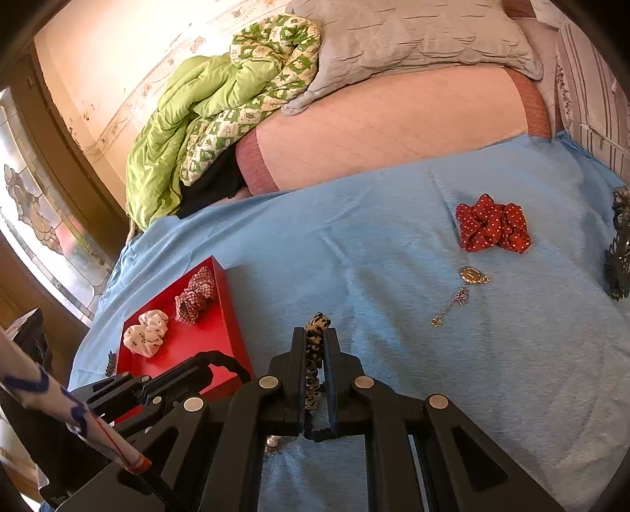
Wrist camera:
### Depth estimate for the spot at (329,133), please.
Approx. 17.5 inches

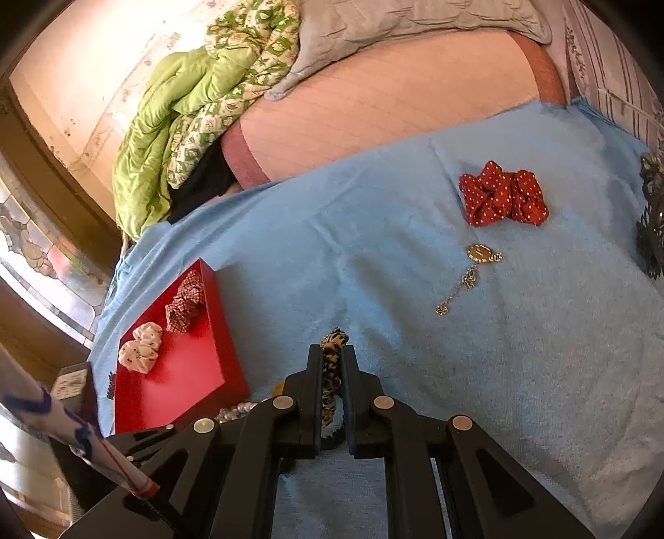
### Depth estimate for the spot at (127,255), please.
Approx. 26.5 inches

